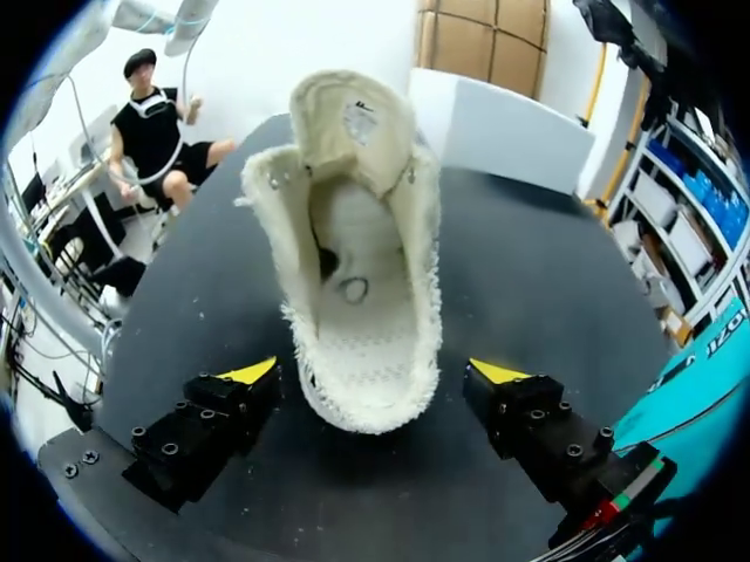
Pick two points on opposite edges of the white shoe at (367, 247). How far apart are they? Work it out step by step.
True size ~ 7.8 cm
Edges: (278, 274), (437, 227)
Size in pixels = sqrt((437 - 278)**2 + (274 - 227)**2) = 166 px
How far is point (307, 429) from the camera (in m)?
0.119
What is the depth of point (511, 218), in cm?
26.5
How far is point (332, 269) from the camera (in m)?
0.181
